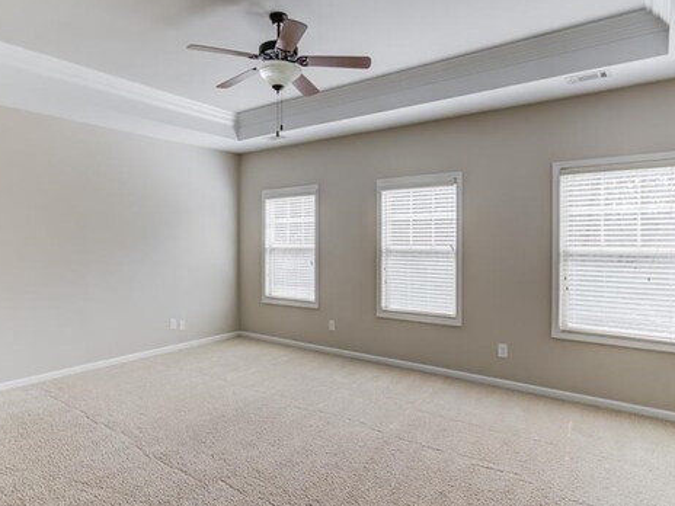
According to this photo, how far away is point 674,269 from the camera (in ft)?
12.7

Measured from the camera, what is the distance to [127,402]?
395cm

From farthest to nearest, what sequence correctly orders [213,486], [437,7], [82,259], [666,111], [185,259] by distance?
[185,259] → [82,259] → [666,111] → [437,7] → [213,486]

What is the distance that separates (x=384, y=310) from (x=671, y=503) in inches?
121

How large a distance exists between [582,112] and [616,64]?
72 cm

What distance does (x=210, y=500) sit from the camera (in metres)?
2.52

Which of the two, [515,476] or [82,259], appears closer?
[515,476]

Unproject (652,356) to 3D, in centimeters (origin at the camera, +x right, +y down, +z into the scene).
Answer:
(256, 85, 395)

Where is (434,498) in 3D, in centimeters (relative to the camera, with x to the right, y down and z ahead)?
(54, 138, 264)

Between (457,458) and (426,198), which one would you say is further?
(426,198)

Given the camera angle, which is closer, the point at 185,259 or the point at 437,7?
the point at 437,7

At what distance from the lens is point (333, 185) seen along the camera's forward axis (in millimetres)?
5773

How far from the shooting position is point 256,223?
21.6 feet

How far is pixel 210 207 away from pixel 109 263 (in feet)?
5.50

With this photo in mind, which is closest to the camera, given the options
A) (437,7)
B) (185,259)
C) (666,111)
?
(437,7)

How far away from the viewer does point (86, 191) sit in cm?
485

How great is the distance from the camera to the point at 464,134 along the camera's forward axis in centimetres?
482

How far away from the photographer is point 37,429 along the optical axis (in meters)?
3.32

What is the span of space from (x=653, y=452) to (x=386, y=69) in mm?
3708

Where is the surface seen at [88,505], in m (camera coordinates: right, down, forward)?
(-1.37, 1.38, 2.42)

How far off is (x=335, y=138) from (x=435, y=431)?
364cm

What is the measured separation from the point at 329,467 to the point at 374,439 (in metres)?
0.54

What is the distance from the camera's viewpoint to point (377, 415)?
3.83 meters
